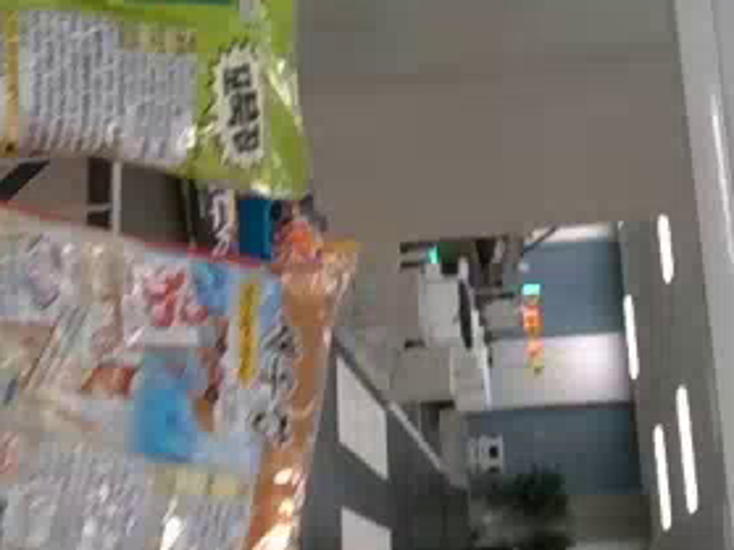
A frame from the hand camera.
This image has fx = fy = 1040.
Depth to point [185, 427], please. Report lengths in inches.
About 14.9 inches from the camera.
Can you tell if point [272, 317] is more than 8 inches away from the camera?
Yes.
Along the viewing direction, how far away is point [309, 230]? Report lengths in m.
It's roughly 1.613 meters from the lens.
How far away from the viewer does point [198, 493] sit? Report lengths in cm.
Looks like 37.6 centimeters.
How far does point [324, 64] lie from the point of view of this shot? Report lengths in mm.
Approximately 1840 millimeters.
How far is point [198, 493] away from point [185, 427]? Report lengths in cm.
The distance is about 2.5 centimeters.
